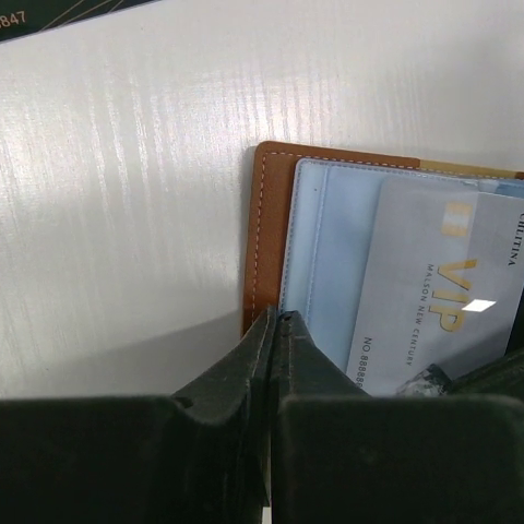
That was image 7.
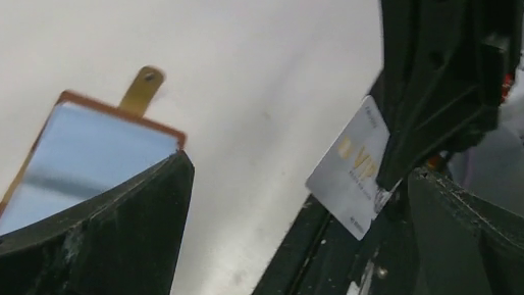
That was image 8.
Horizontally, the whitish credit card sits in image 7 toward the right.
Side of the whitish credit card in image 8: right.
